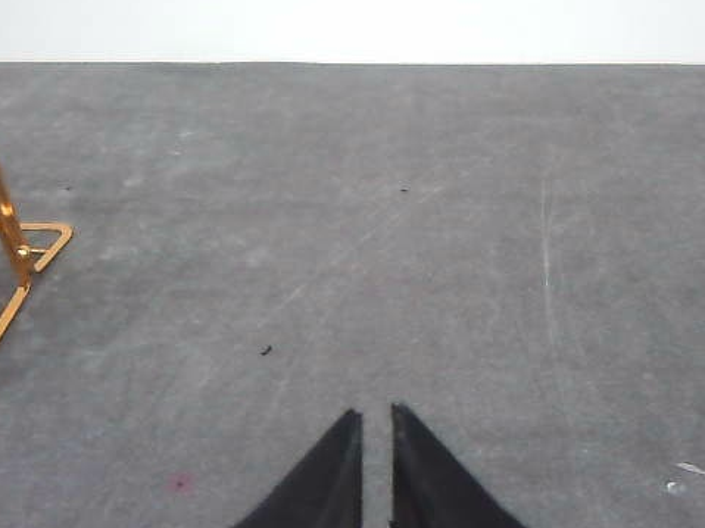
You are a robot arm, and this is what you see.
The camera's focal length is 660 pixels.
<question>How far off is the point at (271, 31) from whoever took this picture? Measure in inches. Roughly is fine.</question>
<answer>26 inches</answer>
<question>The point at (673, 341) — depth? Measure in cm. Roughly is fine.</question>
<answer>31 centimetres</answer>
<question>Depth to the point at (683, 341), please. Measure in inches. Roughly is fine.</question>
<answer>12 inches</answer>
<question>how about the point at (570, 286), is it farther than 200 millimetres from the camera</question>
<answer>Yes</answer>
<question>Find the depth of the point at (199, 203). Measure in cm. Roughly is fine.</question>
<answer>43 centimetres</answer>
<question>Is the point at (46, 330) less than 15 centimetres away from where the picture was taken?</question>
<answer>No</answer>
